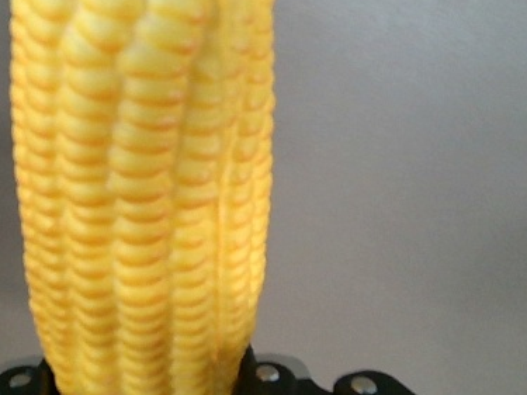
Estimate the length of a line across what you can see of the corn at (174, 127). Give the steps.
Physical size ≈ 4.5 cm
Endpoints: (13, 127), (271, 127)
Size in pixels = 271 − 13 = 258 px
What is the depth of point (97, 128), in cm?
8.5
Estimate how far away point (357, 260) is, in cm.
36.3
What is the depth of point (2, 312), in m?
0.400
